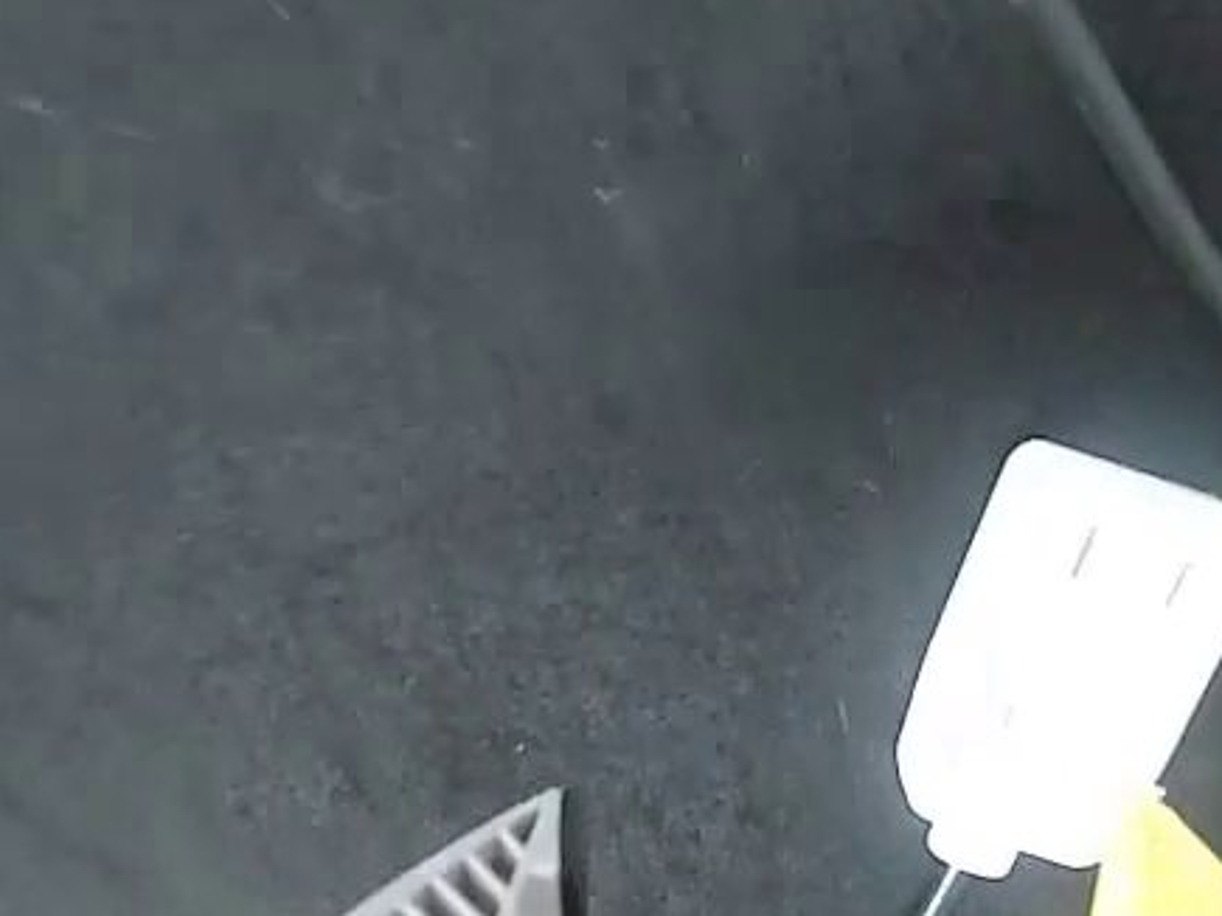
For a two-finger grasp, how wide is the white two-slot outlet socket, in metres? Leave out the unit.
0.034

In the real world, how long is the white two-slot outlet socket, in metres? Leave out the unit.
0.056

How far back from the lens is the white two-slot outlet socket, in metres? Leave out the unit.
0.157

